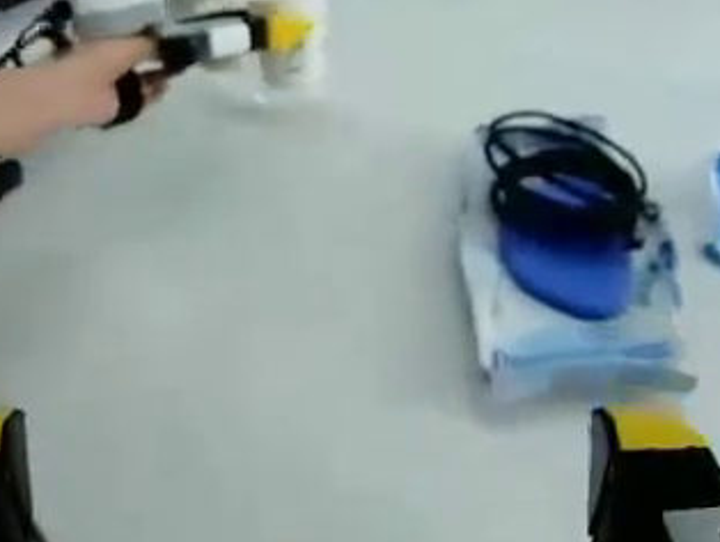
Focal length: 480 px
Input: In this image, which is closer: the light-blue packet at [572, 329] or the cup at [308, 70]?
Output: the light-blue packet
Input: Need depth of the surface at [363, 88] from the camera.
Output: approx. 0.446 metres
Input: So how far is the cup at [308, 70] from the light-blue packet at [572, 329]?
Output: approx. 0.297 metres
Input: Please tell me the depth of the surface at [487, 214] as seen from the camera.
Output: approx. 0.287 metres
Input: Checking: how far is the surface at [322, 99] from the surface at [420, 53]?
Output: approx. 0.132 metres
